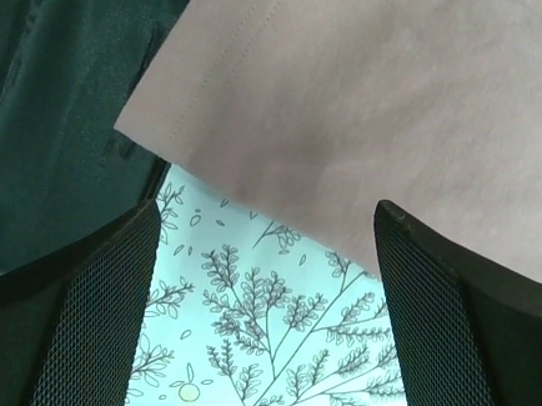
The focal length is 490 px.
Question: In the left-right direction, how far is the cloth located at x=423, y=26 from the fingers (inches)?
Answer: right by 2.2

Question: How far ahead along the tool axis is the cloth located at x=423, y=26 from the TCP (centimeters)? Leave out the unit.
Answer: 6.2

